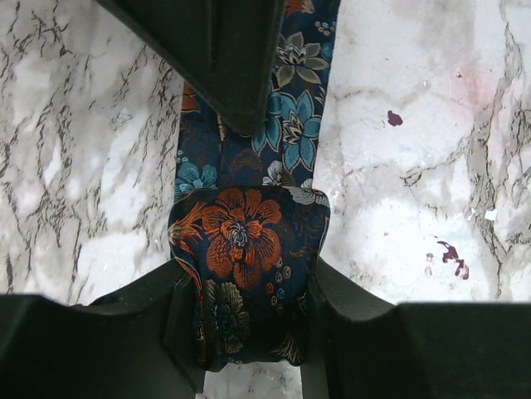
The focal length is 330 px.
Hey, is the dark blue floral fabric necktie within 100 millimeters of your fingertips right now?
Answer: yes
